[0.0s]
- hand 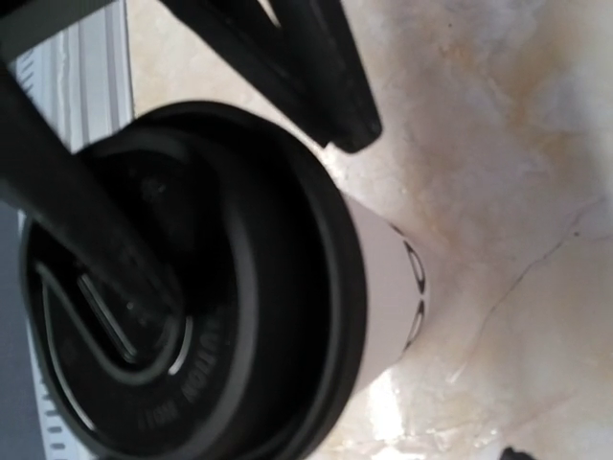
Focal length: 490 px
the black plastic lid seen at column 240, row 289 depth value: 3.0 inches
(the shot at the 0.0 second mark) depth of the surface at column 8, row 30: 3.7 inches
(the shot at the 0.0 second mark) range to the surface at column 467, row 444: 6.7 inches
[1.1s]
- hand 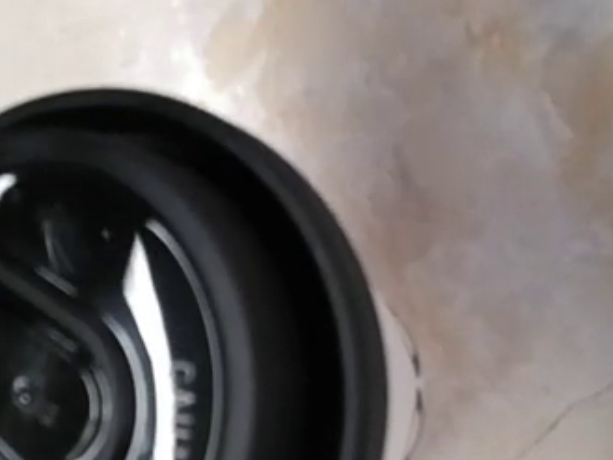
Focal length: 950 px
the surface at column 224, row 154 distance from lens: 5.0 inches
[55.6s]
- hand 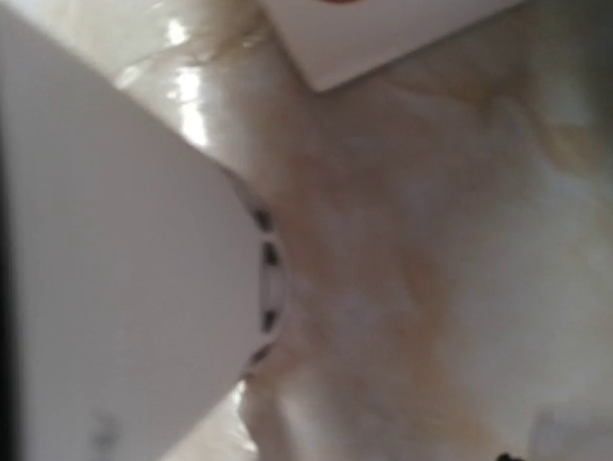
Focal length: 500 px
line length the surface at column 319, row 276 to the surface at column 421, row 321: 1.1 inches
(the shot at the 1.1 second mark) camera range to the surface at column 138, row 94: 5.3 inches
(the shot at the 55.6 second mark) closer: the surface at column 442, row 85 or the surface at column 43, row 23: The surface at column 442, row 85
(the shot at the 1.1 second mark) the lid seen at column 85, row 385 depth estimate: 4.6 inches
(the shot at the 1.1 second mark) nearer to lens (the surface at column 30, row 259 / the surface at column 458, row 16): The surface at column 30, row 259
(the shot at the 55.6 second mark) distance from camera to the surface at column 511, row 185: 4.5 inches
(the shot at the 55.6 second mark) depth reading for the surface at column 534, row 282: 4.4 inches
